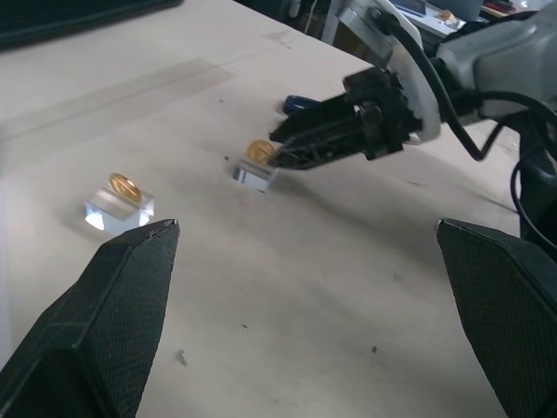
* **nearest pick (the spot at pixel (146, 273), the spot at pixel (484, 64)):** spot at pixel (146, 273)
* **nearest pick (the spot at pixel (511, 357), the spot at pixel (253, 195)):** spot at pixel (511, 357)
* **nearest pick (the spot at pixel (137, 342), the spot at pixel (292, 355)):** spot at pixel (137, 342)
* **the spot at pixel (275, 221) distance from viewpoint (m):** 0.272
